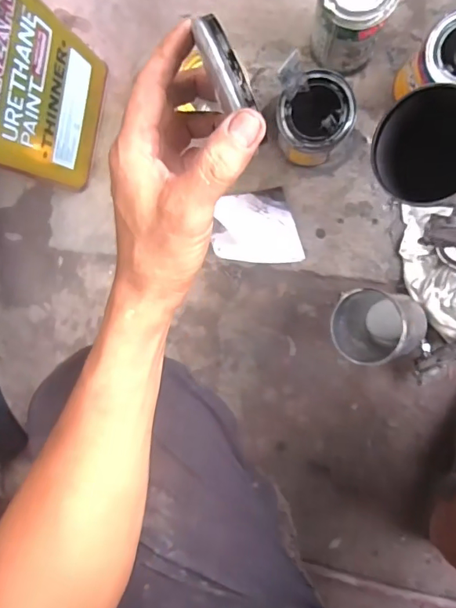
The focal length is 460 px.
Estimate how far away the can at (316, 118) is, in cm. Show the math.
Endpoints: (316, 68), (316, 167)
Physical span ≈ 10.6 cm
Span in pixels = 167 − 68 = 99 px
Distance = focal length × physical span ÷ span in pixels = 460 × 10.6 ÷ 99 = 49.3 cm
